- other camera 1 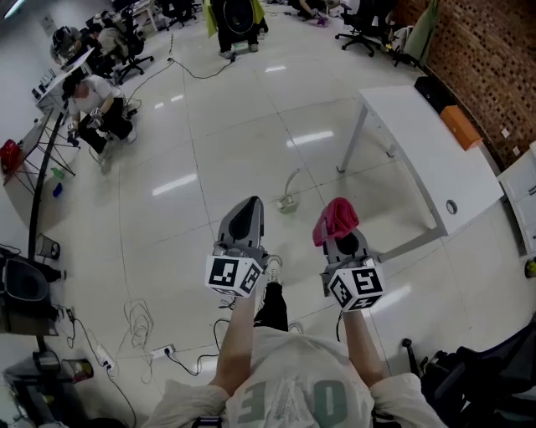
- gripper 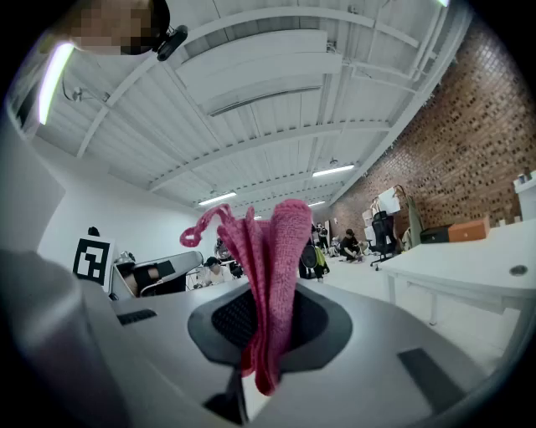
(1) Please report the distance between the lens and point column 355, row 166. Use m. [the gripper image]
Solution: 3.55 metres
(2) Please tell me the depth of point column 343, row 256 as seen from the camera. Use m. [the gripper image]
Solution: 4.11 metres
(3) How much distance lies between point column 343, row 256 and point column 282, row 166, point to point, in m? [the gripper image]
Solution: 3.76 metres
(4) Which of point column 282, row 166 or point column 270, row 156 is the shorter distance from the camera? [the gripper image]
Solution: point column 270, row 156
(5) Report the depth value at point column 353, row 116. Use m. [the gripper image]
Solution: 1.80 metres
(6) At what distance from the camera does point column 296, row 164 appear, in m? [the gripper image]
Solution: 3.23 metres
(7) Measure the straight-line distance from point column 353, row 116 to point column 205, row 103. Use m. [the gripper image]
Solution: 2.52 metres
